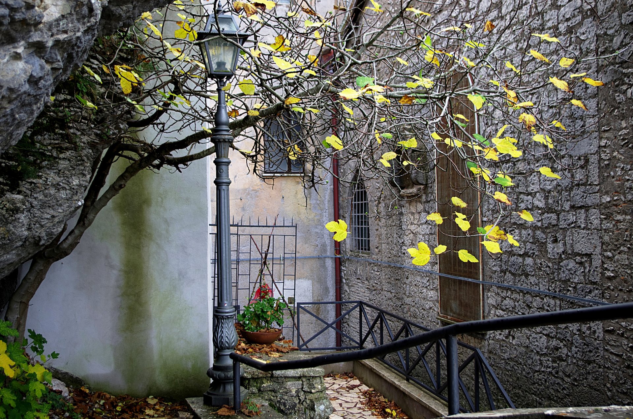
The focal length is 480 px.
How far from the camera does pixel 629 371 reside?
13.2ft

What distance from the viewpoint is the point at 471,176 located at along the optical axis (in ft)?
19.2

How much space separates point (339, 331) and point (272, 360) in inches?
115

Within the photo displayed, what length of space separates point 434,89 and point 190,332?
3467 mm

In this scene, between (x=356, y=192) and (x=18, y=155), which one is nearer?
(x=18, y=155)

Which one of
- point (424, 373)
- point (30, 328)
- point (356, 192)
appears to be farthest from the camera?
point (356, 192)

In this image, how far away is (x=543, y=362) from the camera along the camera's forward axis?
16.7 feet

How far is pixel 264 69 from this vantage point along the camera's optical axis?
4.22 m

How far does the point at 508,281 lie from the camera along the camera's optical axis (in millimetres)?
5656

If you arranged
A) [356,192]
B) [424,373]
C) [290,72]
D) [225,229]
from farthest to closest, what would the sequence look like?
[356,192] → [424,373] → [225,229] → [290,72]

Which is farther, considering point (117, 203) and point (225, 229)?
point (117, 203)

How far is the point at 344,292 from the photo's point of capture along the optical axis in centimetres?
1100

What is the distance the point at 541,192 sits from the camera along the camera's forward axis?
5.18 metres

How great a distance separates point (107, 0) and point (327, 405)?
4.38 meters

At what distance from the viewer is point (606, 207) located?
14.2ft

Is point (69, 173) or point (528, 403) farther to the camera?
point (528, 403)

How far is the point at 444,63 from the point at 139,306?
12.5ft

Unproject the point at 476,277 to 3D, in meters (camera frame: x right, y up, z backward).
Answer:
(2.06, -0.88, -6.24)

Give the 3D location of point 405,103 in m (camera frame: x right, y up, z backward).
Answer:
(0.68, 0.82, -3.72)

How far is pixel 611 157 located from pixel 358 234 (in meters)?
6.71

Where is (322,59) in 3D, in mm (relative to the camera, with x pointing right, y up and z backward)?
(146, 3389, -10977)

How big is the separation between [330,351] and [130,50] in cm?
588

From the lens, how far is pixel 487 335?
600 cm
